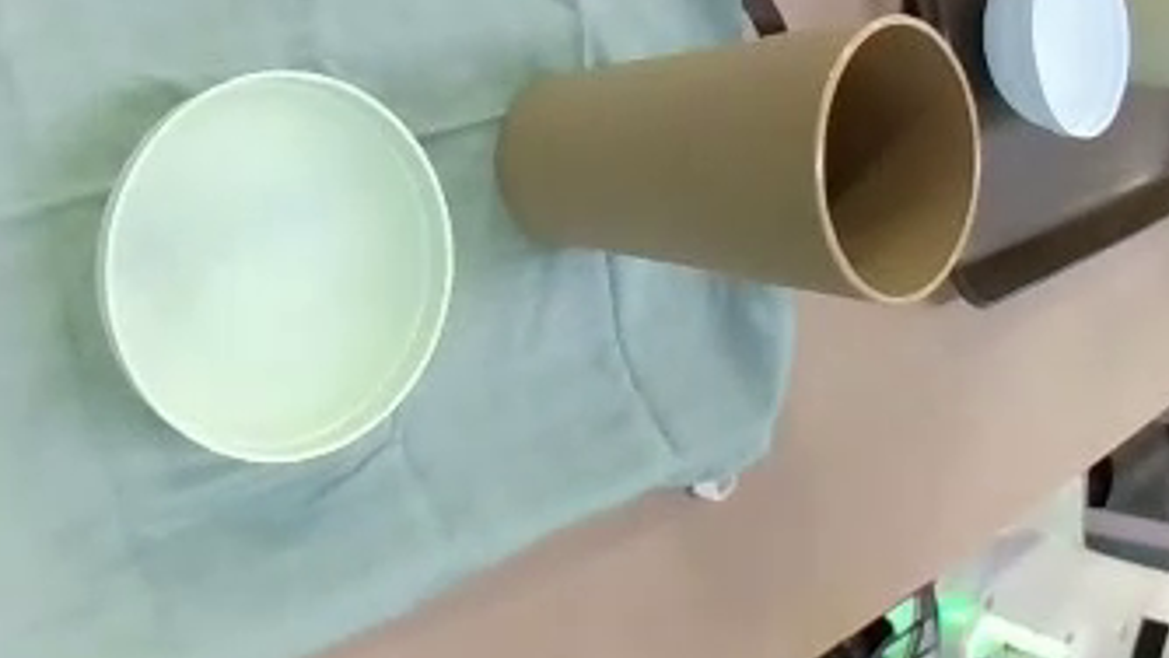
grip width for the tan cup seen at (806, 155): 6.9 centimeters
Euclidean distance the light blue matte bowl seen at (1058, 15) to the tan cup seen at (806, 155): 40.2 centimeters
